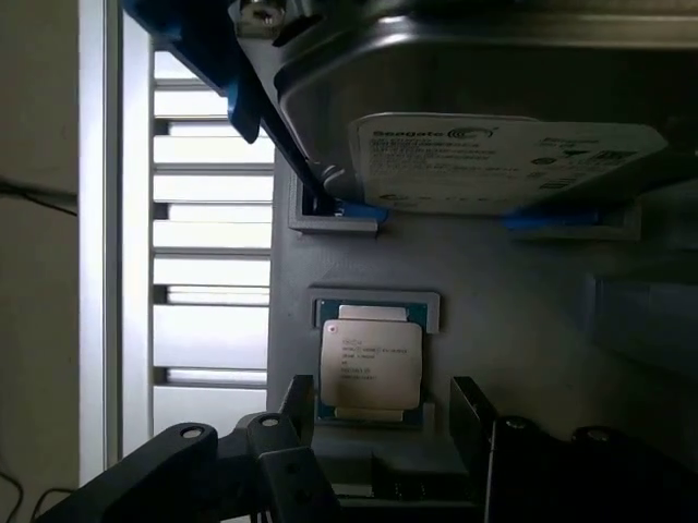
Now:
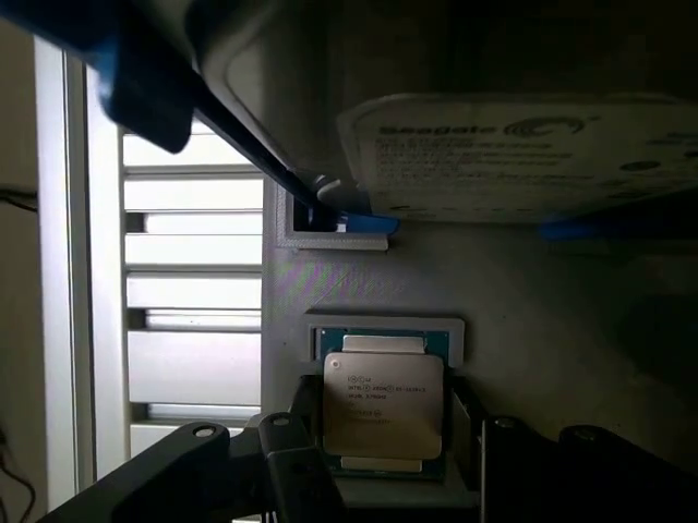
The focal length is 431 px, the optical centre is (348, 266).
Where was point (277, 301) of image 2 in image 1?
[284, 276]
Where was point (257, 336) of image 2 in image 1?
[265, 309]
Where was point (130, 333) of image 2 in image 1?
[155, 307]
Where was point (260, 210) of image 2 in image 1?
[268, 202]
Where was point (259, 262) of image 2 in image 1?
[267, 245]
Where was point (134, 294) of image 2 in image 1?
[159, 273]
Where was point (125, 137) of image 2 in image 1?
[156, 138]
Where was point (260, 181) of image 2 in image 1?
[269, 177]
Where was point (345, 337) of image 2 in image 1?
[340, 306]
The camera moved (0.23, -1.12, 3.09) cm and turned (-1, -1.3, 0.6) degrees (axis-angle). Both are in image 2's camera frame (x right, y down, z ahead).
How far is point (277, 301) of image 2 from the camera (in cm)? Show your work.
In image 1: (284, 276)
Lens distortion: small
Corrected for the turn = (284, 276) rotated by (1, 1.3, -0.6) degrees = (294, 269)
Shift in y = 269 − 301 = -32 px
Pixels from centre = 269 − 266 = 3 px
Depth = (focal length × move down − pixels from centre × move ahead) / shift = (431 × (-1.12) − 3 × 3.09) / (-32) = (-482.72 − 9.27) / (-32) = -491.99 / (-32) = 15.4 cm
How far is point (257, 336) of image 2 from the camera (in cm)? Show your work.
In image 1: (265, 309)
Lens distortion: small
Corrected for the turn = (265, 309) rotated by (1, 1.3, -0.6) degrees = (276, 302)
Shift in y = 302 − 336 = -34 px
Pixels from centre = 302 − 266 = 36 px
Depth = (focal length × move down − pixels from centre × move ahead) / shift = (431 × (-1.12) − 36 × 3.09) / (-34) = (-482.72 − 111.24) / (-34) = -593.96 / (-34) = 17.5 cm
